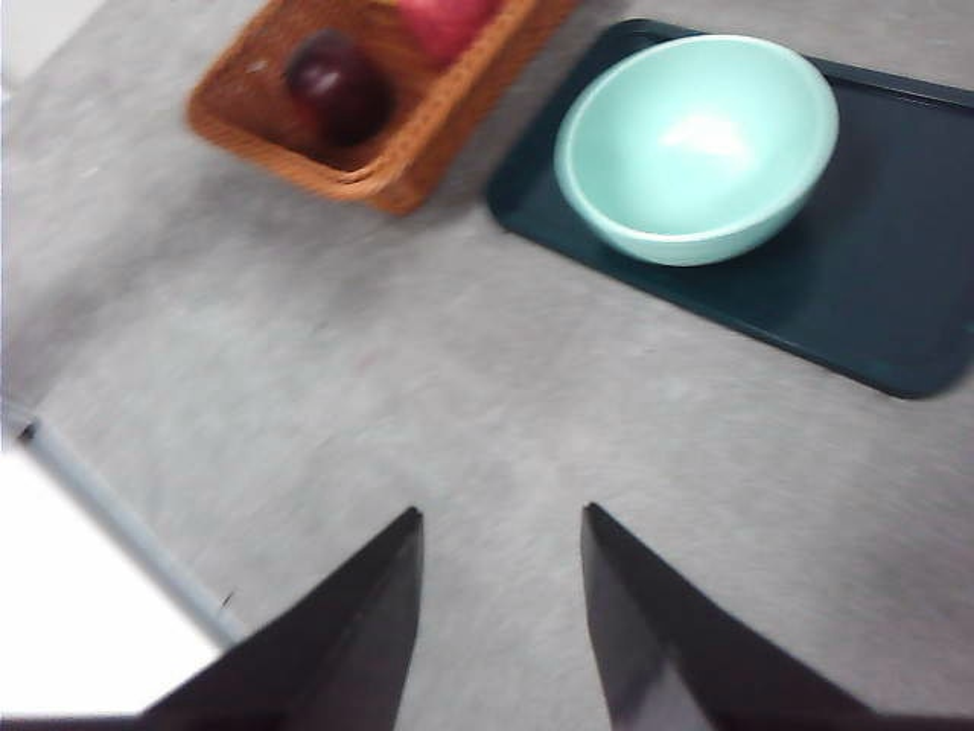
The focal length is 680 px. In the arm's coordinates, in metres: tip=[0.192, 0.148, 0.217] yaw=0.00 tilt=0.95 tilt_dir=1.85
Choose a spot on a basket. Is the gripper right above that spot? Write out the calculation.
Basket: pixel (241, 110)
Spot straight below the gripper: (664, 661)
Offset right in the picture ≈ -0.237 m
Offset up in the picture ≈ 0.347 m
Picture right, in the arm's axes = (cos(yaw), sin(yaw)) = (cos(0.00), sin(0.00)) = (1.000, 0.000)
Picture up, in the arm's axes = (-sin(yaw), cos(yaw)) = (0.000, 1.000)
Move = offset right · picture right + offset up · picture up = -0.237 · (1.000, 0.000) + 0.347 · (0.000, 1.000) = (-0.237, 0.347) m
Target = tip + move = (0.192, 0.148) + (-0.237, 0.347) = (-0.045, 0.495) m
Length of the move = √((-0.237)² + 0.347²) = 0.420 m
Lined up (within 0.02 m)? 0.420 ≥ 0.02, so no
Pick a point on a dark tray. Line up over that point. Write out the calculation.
Dark tray: pixel (863, 288)
Spot straight below the gripper: (664, 661)
Offset right in the picture ≈ 0.109 m
Offset up in the picture ≈ 0.155 m
Picture right, in the arm's axes = (cos(yaw), sin(yaw)) = (cos(0.00), sin(0.00)) = (1.000, 0.000)
Picture up, in the arm's axes = (-sin(yaw), cos(yaw)) = (0.000, 1.000)
Move = offset right · picture right + offset up · picture up = 0.109 · (1.000, 0.000) + 0.155 · (0.000, 1.000) = (0.109, 0.155) m
Target = tip + move = (0.192, 0.148) + (0.109, 0.155) = (0.301, 0.303) m
Length of the move = √(0.109² + 0.155²) = 0.189 m
Lined up before the move (within 0.02 m)? 0.189 ≥ 0.02, so no
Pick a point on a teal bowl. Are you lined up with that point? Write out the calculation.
Teal bowl: pixel (694, 148)
Spot straight below the gripper: (664, 661)
Offset right in the picture ≈ 0.048 m
Offset up in the picture ≈ 0.253 m
Picture right, in the arm's axes = (cos(yaw), sin(yaw)) = (cos(0.00), sin(0.00)) = (1.000, 0.000)
Picture up, in the arm's axes = (-sin(yaw), cos(yaw)) = (0.000, 1.000)
Move = offset right · picture right + offset up · picture up = 0.048 · (1.000, 0.000) + 0.253 · (0.000, 1.000) = (0.048, 0.253) m
Target = tip + move = (0.192, 0.148) + (0.048, 0.253) = (0.240, 0.401) m
Length of the move = √(0.048² + 0.253²) = 0.258 m
Lined up (within 0.02 m)? 0.258 ≥ 0.02, so no
